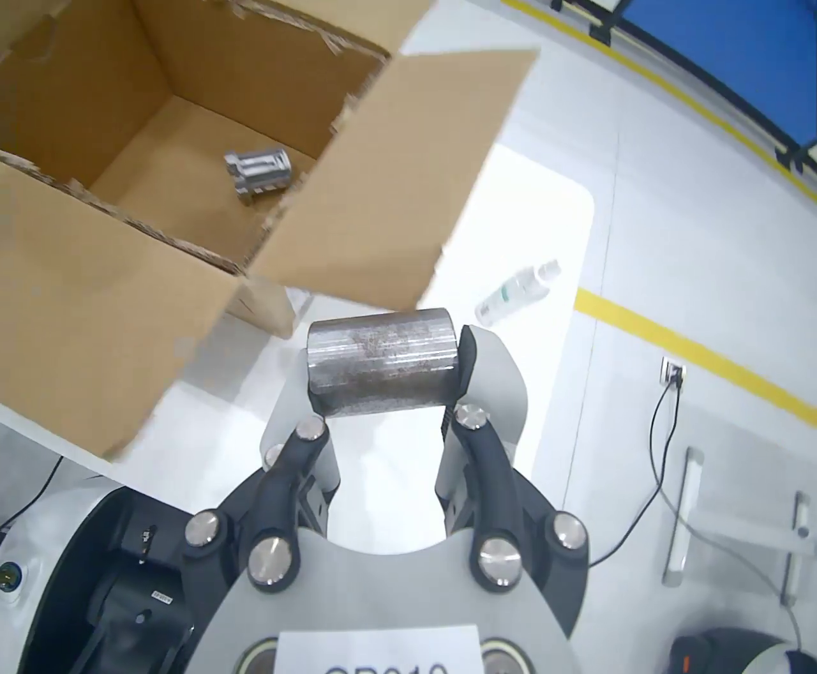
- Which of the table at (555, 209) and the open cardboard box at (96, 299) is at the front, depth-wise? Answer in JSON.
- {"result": "open cardboard box"}
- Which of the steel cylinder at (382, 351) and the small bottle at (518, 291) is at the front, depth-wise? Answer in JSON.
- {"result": "steel cylinder"}
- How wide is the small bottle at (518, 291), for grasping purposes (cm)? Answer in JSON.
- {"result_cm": 3.3}
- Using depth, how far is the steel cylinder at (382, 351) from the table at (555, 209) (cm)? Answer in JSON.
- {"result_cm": 46.4}
